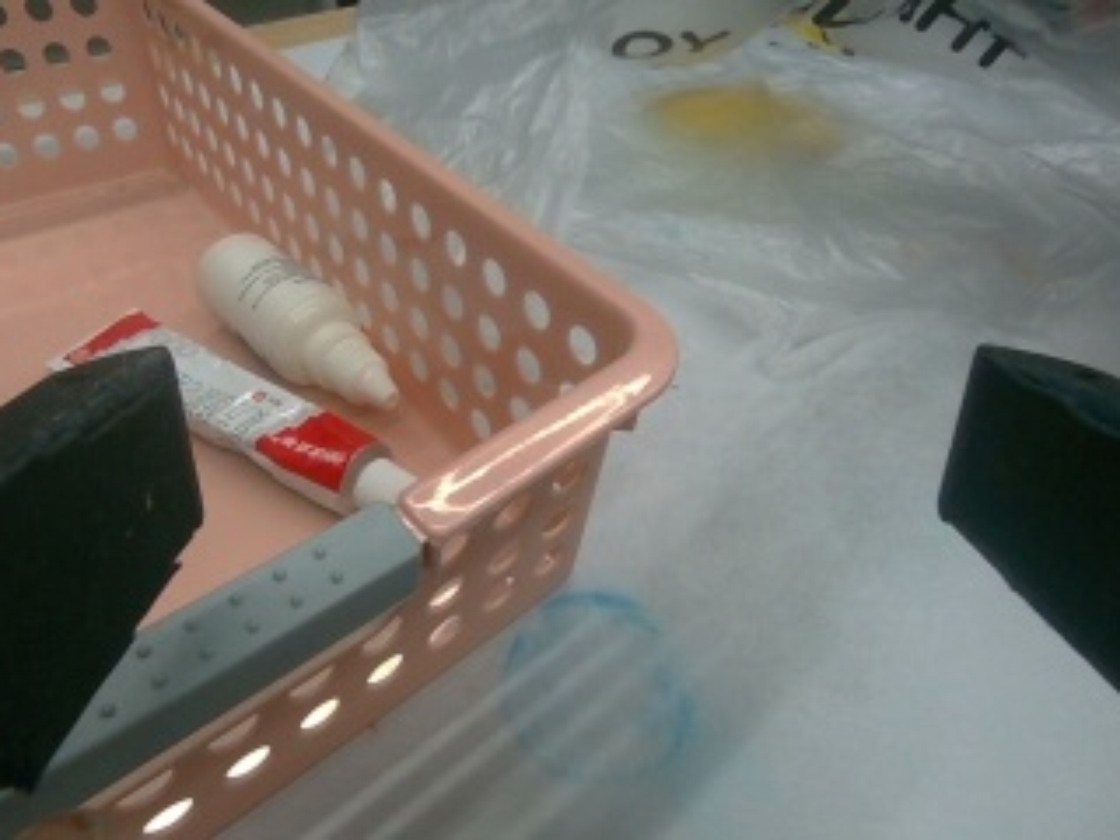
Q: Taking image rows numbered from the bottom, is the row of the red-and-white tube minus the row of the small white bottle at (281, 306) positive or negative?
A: negative
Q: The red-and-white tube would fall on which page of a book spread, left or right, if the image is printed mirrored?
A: right
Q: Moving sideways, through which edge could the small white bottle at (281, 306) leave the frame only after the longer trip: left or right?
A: right
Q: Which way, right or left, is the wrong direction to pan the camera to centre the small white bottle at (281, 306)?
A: right
